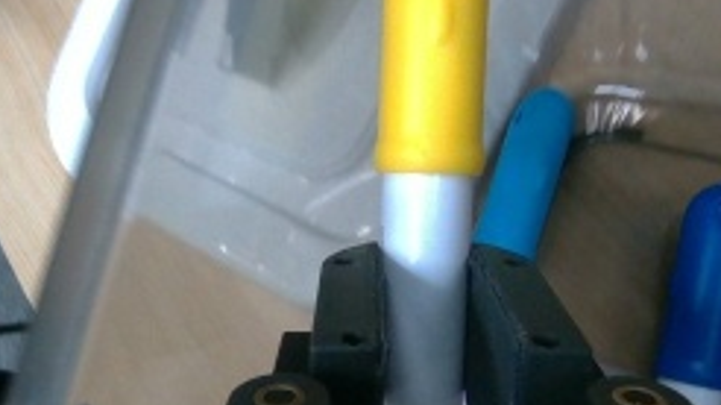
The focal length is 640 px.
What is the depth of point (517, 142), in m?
0.170
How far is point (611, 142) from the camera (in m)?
0.176
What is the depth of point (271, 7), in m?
0.196
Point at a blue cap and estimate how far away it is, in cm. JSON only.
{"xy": [719, 230], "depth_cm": 14.9}
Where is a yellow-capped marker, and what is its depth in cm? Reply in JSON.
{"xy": [435, 1], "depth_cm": 9.1}
